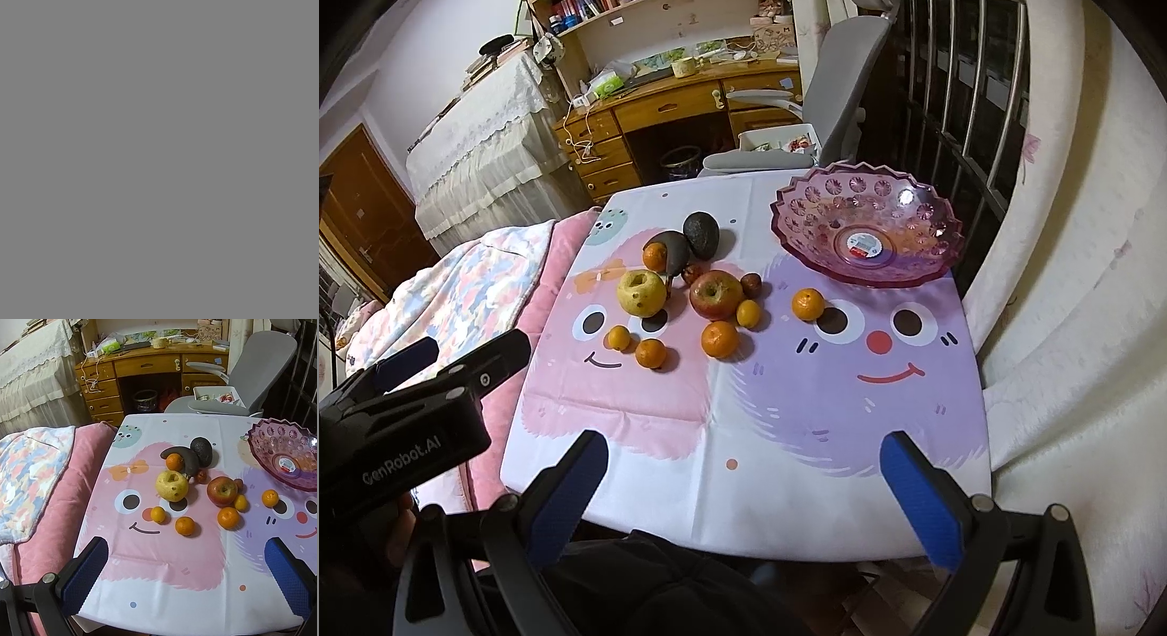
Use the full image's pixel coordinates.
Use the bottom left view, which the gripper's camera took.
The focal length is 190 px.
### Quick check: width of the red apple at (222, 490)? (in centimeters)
Approximately 6.9 cm.

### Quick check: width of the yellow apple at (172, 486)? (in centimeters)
Approximately 7.4 cm.

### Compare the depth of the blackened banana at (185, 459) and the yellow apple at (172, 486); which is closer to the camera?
The yellow apple.

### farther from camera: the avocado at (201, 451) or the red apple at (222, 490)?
The avocado.

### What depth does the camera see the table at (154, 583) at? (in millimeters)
Approximately 324 mm.

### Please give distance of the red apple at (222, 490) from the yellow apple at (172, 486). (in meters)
Approximately 0.105 m.

